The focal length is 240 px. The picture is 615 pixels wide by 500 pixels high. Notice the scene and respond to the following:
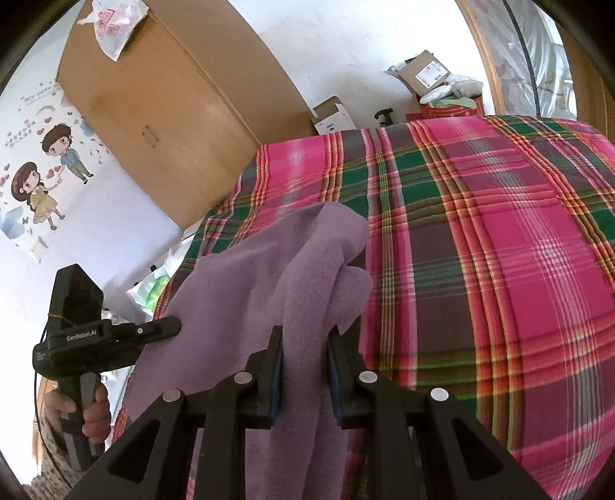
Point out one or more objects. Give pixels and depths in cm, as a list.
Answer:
- purple fleece garment (268, 269): 19.3 cm
- plaid bedspread (480, 250): 13.7 cm
- wooden wardrobe (153, 115): 62.6 cm

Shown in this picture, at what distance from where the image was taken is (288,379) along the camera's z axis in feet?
0.33

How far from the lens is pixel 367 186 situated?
25.4cm

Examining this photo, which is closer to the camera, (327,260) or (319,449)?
(319,449)

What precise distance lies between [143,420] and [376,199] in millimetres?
253

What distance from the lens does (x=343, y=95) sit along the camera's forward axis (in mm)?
941

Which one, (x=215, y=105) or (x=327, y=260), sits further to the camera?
(x=215, y=105)

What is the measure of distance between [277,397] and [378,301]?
0.339ft

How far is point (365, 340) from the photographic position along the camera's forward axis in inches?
5.83

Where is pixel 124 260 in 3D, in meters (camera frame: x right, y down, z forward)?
(-0.943, -0.048, 0.971)

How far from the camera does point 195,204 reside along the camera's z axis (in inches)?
40.38

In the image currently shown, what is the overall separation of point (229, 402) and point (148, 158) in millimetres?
1168

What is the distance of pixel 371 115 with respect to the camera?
0.99 metres

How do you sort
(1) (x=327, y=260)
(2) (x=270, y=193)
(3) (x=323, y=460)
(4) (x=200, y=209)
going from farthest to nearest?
(4) (x=200, y=209) → (2) (x=270, y=193) → (1) (x=327, y=260) → (3) (x=323, y=460)

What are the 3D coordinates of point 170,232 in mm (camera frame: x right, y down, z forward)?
(-792, -223, 1216)

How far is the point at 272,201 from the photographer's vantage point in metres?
0.36

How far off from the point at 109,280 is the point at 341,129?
4.499ft

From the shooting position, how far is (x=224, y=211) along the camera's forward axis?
40.6 cm
